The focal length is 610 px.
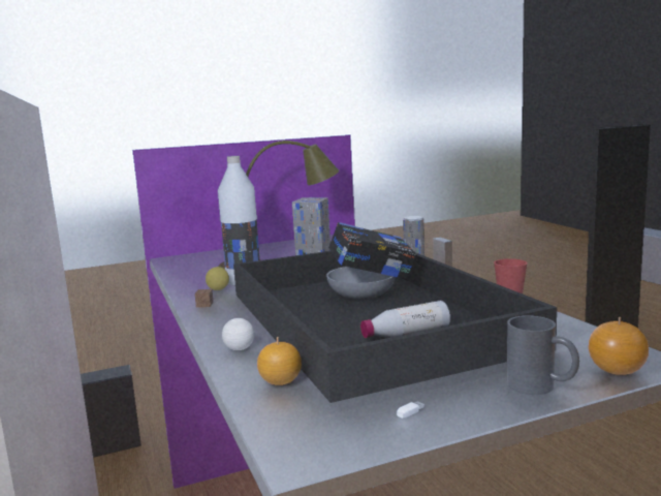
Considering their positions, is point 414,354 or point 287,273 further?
point 287,273

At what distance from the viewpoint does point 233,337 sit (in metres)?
1.044

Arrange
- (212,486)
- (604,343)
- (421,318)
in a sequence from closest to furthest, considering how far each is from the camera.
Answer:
(604,343) < (421,318) < (212,486)

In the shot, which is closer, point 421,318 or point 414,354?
point 414,354

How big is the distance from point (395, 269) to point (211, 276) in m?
0.442

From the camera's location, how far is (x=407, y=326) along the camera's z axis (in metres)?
1.065

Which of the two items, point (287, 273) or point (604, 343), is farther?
point (287, 273)

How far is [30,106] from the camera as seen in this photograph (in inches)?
53.69

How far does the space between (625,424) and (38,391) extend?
2.111 m

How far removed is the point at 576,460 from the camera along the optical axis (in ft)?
6.681

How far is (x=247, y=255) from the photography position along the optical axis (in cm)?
148.0

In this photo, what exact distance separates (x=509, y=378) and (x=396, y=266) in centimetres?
45.4

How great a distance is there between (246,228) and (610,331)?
33.95 inches

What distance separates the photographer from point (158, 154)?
179.0cm

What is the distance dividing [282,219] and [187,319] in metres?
0.769

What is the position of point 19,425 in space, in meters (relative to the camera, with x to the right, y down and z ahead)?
(-0.320, 0.182, 0.624)

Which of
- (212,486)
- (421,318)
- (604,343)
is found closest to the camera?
(604,343)

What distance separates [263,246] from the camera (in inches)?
75.68

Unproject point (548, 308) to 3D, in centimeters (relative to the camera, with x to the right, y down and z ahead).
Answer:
(35.3, 9.8, 97.9)

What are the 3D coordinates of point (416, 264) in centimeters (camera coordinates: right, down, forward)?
(19.7, 3.7, 138.5)

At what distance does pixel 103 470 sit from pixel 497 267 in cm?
162.2

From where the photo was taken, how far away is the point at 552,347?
0.844 m

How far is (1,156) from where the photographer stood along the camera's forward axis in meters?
0.775
